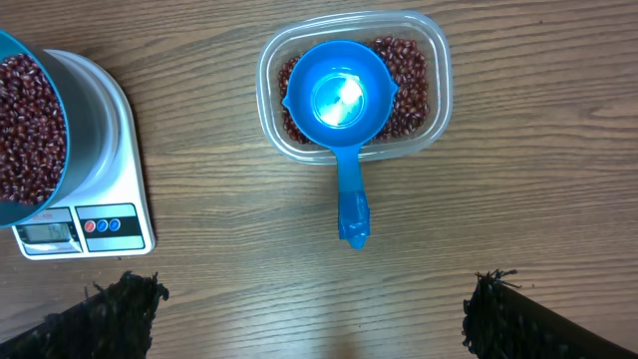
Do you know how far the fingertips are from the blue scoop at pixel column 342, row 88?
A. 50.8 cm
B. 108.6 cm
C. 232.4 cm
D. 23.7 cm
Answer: D
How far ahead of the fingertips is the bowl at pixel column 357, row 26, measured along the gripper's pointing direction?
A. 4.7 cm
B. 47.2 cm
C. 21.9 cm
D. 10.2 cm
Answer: C
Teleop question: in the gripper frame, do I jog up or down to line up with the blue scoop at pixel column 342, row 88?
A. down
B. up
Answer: B
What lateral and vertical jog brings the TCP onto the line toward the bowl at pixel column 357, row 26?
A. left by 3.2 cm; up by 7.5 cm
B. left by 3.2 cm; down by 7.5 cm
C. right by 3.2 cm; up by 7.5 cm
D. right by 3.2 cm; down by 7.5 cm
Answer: C
